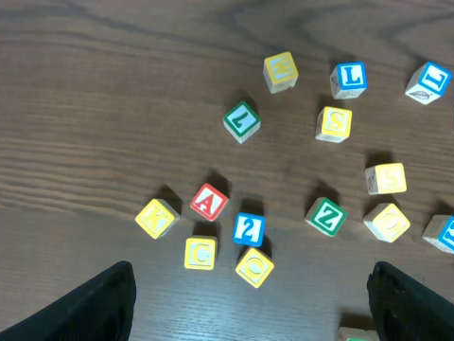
The real-world width of the yellow-faced cube seen at 256,265 is close to 31mm.
The vector from the yellow-faced cube seen at 256,265 to the green-edged cube seen at 241,118 has a length of 152mm.
Width-wise, the green-edged cube seen at 241,118 comes in at 33mm.
